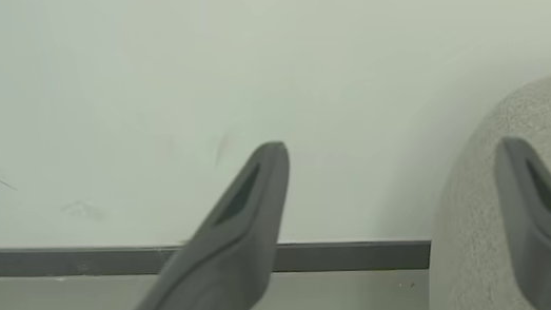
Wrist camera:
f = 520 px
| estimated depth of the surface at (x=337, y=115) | 17.8 inches |
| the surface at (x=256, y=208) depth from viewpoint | 3.5 inches |
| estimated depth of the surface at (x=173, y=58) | 17.5 inches |
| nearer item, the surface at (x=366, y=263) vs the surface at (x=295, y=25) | The surface at (x=295, y=25) |
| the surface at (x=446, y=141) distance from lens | 17.7 inches |
